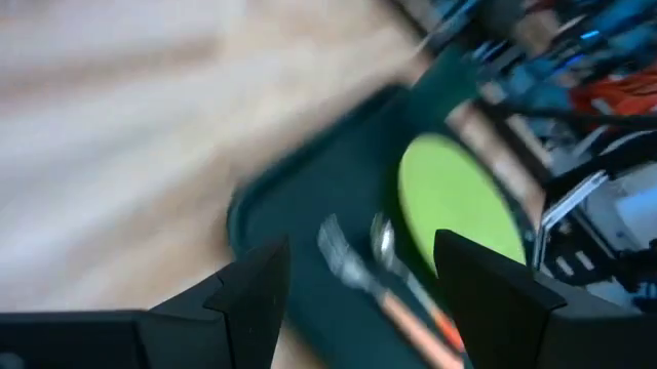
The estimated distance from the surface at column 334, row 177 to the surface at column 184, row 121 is 6.3 inches.
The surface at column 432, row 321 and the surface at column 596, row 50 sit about 105.4 inches from each other.
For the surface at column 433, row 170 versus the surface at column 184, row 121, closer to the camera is the surface at column 184, row 121.
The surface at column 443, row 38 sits 27.7 inches from the camera.
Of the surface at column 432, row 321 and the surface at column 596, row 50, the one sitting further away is the surface at column 596, row 50.
